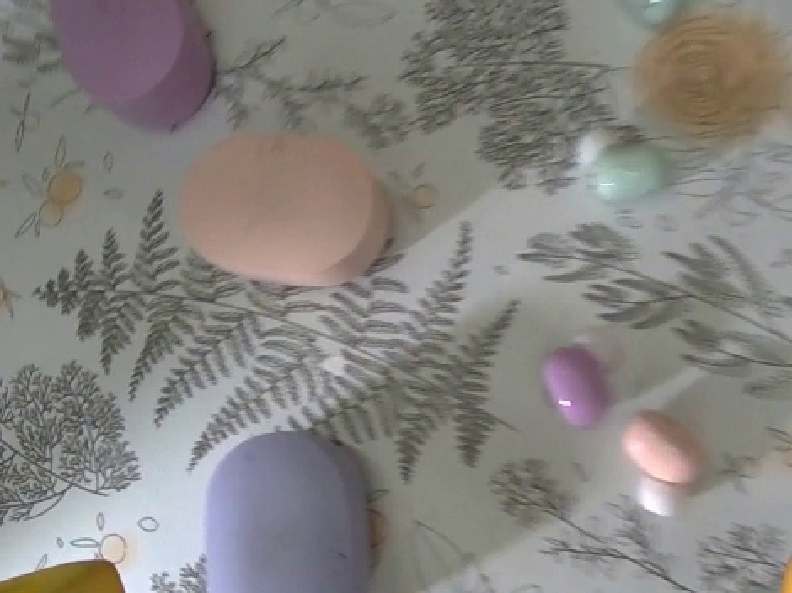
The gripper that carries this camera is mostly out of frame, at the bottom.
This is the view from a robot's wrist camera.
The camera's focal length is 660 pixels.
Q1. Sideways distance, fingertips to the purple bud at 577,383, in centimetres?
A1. 3.4 right

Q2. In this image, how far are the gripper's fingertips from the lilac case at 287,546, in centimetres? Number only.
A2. 8.5

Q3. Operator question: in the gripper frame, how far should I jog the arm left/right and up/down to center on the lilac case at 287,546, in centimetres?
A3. 4.1 left; 4.6 down

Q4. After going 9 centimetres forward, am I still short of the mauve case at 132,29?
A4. yes

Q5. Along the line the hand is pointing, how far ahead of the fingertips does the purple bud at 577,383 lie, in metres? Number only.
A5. 0.082

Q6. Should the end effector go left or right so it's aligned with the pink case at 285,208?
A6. left

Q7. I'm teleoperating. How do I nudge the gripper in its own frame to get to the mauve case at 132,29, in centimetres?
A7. 9.6 left; 7.3 up; 15.2 forward

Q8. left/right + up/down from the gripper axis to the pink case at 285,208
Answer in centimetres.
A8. 4.4 left; 2.8 up

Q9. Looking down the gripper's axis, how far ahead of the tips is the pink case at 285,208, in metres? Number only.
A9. 0.110

